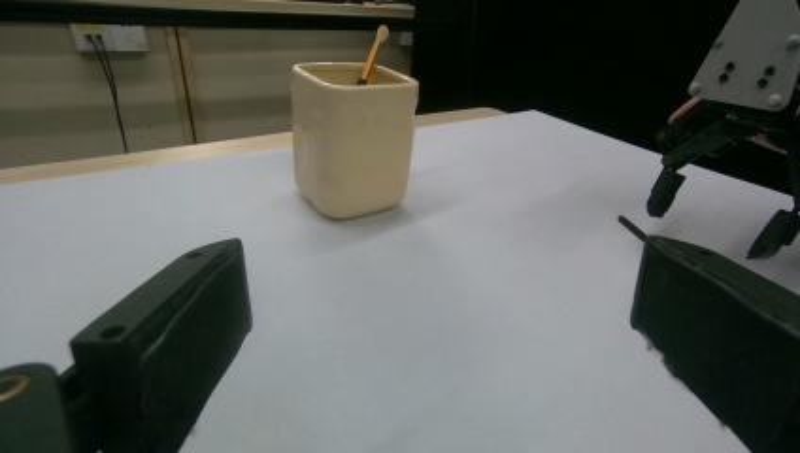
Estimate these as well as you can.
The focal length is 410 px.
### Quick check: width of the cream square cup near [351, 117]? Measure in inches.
3.8 inches

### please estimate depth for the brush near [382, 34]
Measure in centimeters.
34.7 centimeters

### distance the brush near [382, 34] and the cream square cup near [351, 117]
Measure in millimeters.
109 millimeters

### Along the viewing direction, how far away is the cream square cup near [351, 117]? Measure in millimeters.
285 millimeters

